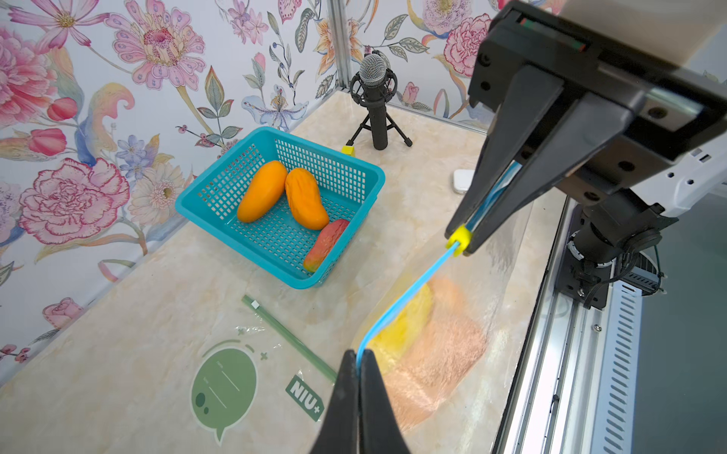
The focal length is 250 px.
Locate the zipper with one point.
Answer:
[409,290]

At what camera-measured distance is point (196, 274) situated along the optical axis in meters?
0.517

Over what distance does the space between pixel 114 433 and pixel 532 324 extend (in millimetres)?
670

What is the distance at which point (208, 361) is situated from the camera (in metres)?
0.426

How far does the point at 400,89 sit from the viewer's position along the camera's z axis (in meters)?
0.826

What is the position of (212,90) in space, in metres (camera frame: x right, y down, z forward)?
(-0.331, -0.275, 0.573)

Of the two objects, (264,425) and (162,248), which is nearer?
(264,425)

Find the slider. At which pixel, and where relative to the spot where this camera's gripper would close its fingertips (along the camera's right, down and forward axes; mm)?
(459, 237), offset (49, -43, 31)

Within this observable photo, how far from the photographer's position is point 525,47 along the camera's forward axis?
117 millimetres

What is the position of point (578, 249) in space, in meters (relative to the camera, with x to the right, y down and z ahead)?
(0.379, 0.046, 0.440)

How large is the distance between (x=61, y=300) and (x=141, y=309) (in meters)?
0.149

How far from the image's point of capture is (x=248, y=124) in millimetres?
678

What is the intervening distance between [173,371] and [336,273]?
305 mm

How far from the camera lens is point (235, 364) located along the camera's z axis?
42.0 cm

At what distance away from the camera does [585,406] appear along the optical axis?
1.150 feet

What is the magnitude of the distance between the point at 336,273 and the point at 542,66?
43.1 cm

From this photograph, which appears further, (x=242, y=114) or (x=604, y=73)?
(x=242, y=114)

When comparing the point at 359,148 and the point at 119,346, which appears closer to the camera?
the point at 119,346

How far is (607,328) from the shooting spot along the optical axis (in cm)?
39.9
